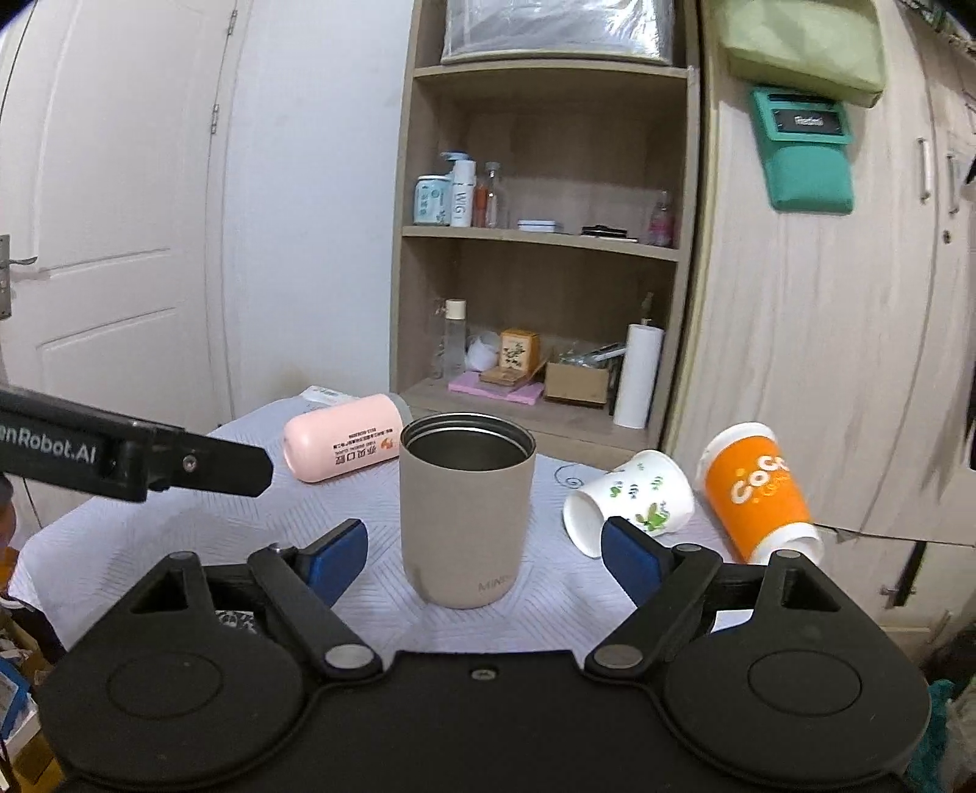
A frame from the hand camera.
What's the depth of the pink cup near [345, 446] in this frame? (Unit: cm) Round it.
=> 37 cm
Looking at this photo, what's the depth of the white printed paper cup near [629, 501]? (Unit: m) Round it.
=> 0.30 m
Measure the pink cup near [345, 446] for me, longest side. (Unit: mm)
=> 122 mm
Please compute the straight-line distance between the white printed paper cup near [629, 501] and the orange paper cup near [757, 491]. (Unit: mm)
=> 110 mm
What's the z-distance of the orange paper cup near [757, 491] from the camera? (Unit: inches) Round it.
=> 12 in
